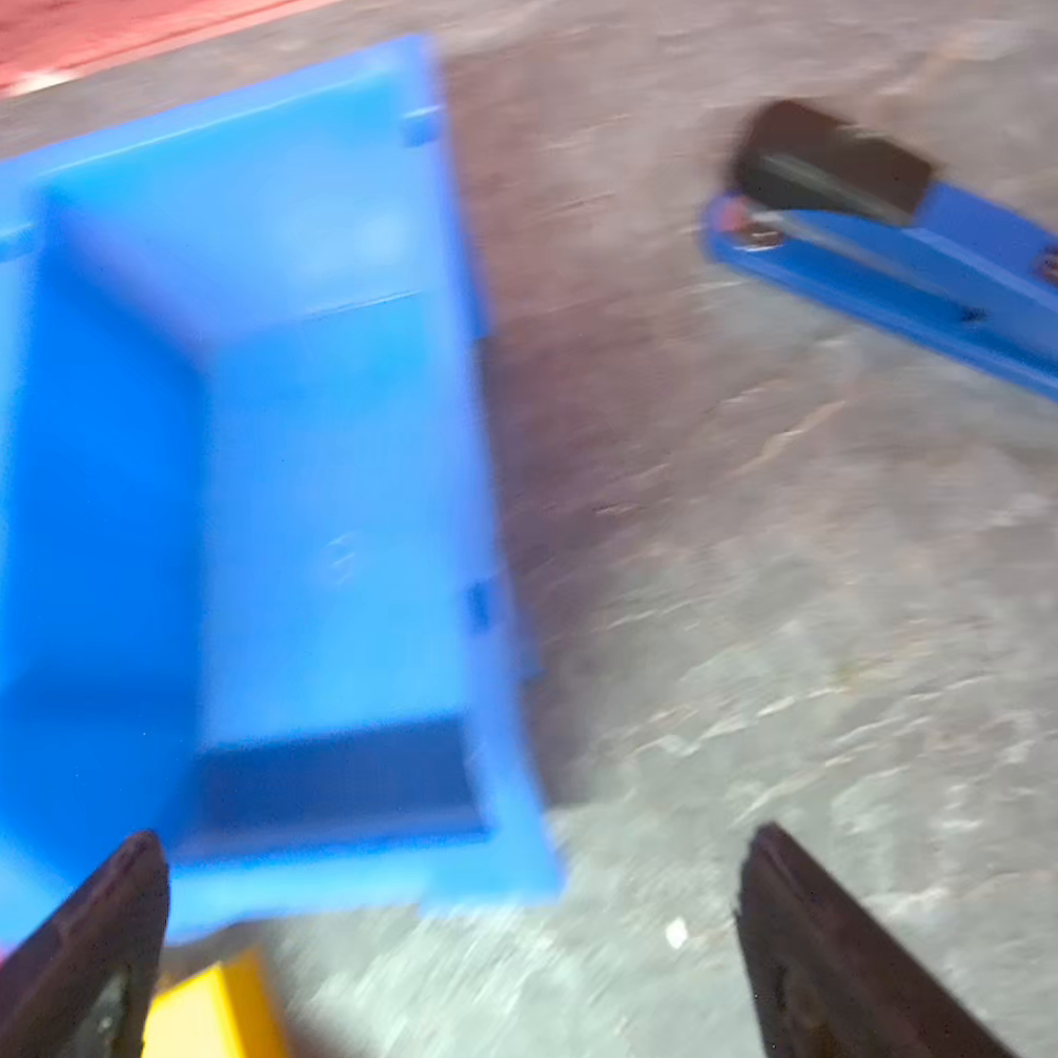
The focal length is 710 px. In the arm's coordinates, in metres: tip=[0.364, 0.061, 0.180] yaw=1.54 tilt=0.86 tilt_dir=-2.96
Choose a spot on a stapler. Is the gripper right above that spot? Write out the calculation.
Stapler: pixel (837, 217)
Going straight down, the gripper lands at: (530, 832)
Error right in the picture ≈ 0.110 m
Error up in the picture ≈ 0.184 m
Picture right, in the arm's axes = (cos(yaw), sin(yaw)) = (cos(1.54), sin(1.54)) = (0.031, 1.000)
Picture up, in the arm's axes = (-sin(yaw), cos(yaw)) = (-1.000, 0.031)
Move = error right × picture right + error up × picture up = 0.110 × (0.031, 1.000) + 0.184 × (-1.000, 0.031) = (-0.181, 0.116) m
Target = tip + move = (0.364, 0.061) + (-0.181, 0.116) = (0.183, 0.177) m
Distance to move = √((-0.181)² + 0.116²) = 0.215 m
Lined up (within 0.02 m)? 0.215 ≥ 0.02, so no
